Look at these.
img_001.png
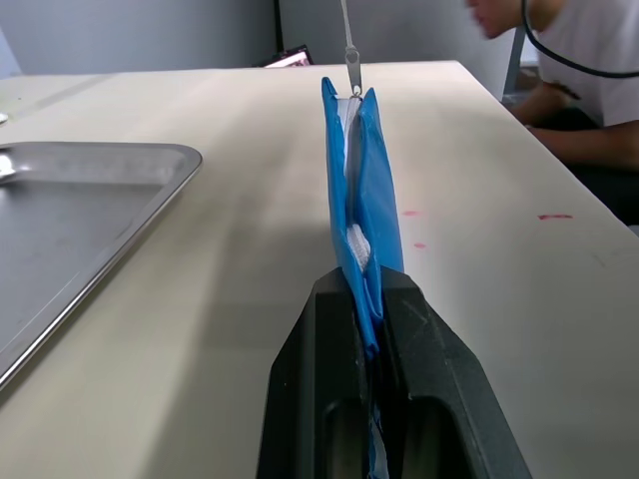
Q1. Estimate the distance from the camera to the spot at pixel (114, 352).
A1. Around 16.8 cm.

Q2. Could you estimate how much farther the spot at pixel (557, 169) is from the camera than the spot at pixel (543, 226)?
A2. 6.4 cm farther.

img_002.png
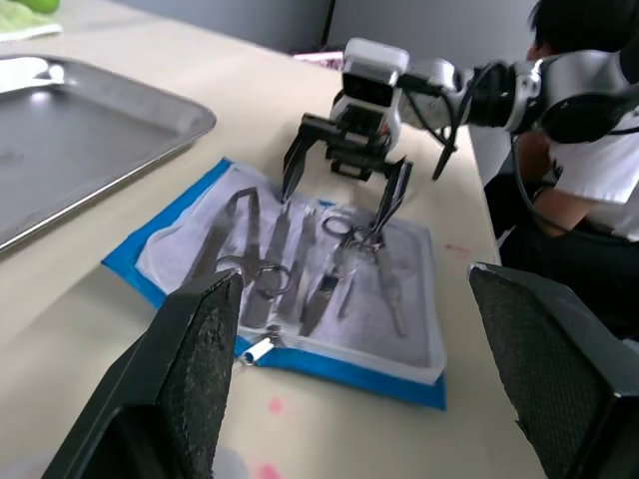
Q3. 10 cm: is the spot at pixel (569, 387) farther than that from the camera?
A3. No

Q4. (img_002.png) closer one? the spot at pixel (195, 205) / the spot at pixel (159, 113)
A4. The spot at pixel (195, 205), I think.

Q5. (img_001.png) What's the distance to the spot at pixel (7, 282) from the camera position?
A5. Looks like 21.4 cm.

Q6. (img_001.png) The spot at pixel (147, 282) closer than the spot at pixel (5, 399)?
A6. No

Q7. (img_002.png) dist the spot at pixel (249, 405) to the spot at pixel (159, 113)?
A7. It's about 31.7 cm.

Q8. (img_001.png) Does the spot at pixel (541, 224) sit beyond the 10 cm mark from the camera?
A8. Yes

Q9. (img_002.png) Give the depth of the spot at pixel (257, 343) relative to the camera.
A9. 19.4 cm from the camera.

